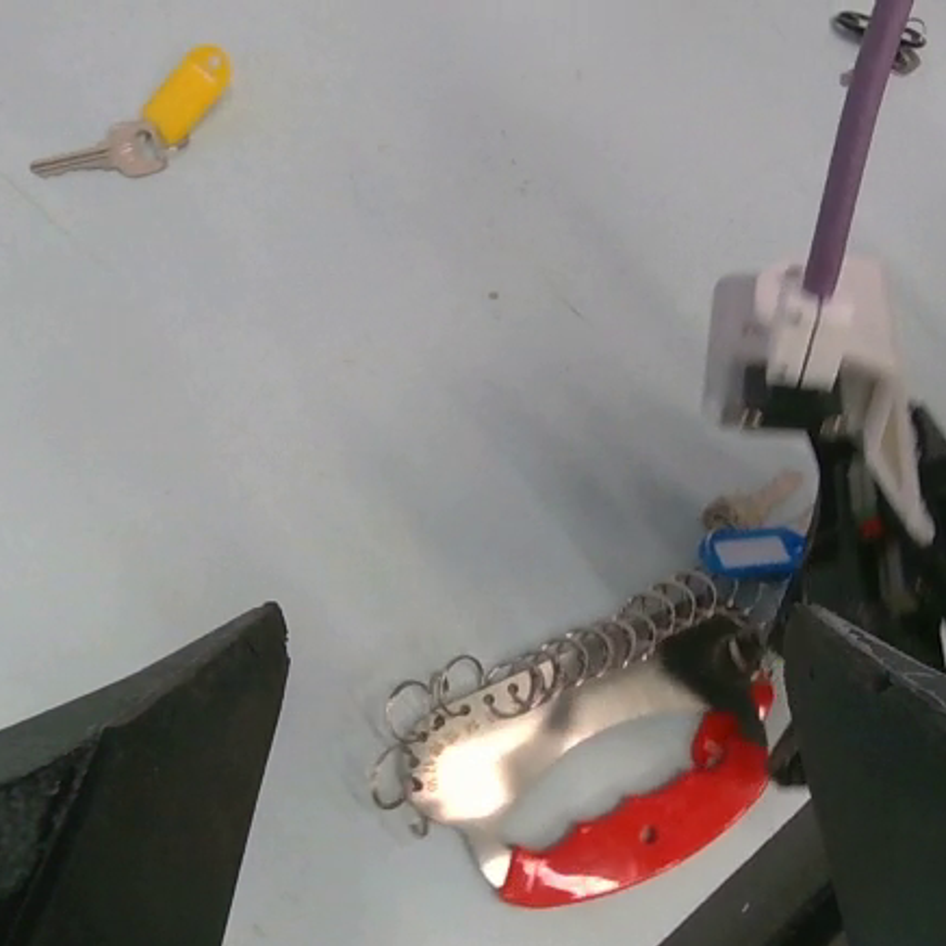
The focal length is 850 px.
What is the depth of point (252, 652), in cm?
13.2
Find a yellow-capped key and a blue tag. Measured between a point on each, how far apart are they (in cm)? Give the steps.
Yellow-capped key: at (198, 81), depth ≈ 35.7 cm
Blue tag: at (766, 554), depth ≈ 35.1 cm
Offset across the image ≈ 31.2 cm
Depth offset = 35.7 − 35.1 = 0.6 cm
Distance = √(offset across the image² + depth offset²) = √(31.2² + 0.6²) = 31.2 cm
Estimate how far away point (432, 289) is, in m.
0.366
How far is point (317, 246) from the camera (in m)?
0.362
